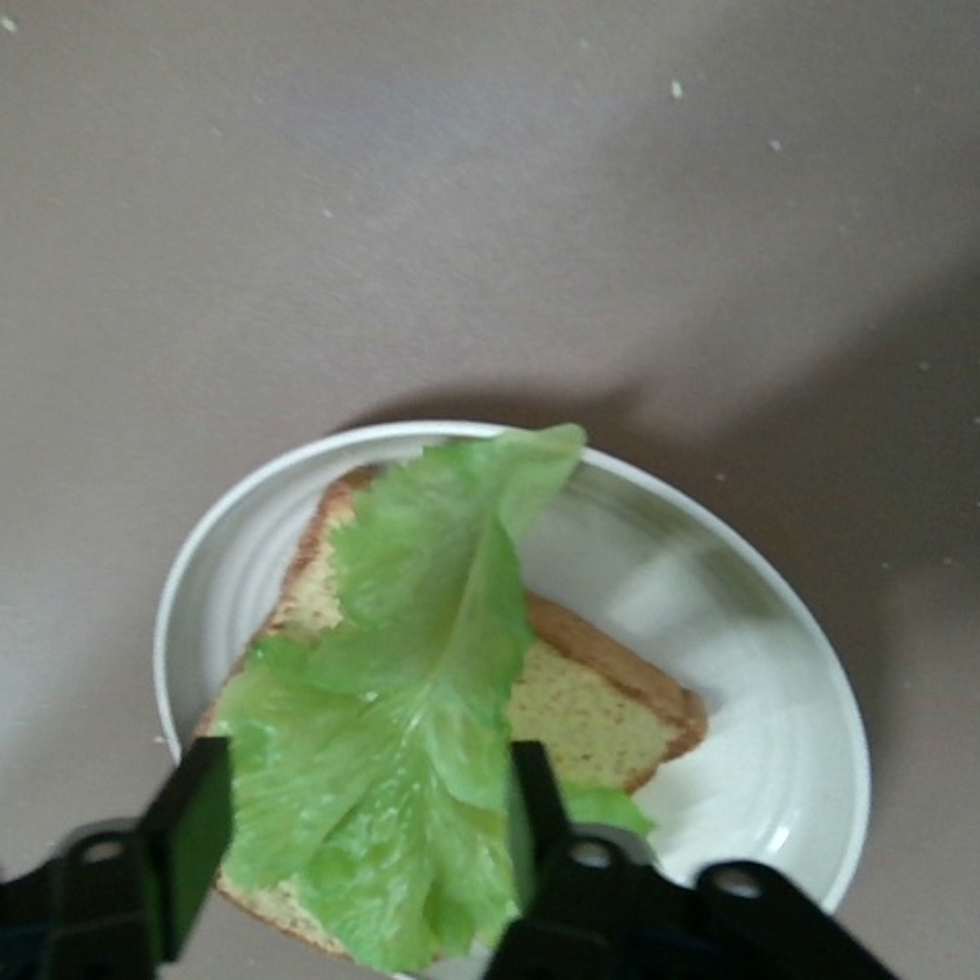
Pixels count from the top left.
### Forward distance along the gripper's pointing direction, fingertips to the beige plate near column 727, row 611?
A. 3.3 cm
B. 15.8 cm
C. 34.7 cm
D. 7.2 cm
A

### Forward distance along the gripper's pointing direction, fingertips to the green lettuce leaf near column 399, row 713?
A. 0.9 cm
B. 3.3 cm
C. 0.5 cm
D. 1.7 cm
B

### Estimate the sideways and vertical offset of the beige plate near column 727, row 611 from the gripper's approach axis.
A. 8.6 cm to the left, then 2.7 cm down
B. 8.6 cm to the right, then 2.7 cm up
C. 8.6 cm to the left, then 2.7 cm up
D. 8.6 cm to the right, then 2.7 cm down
B

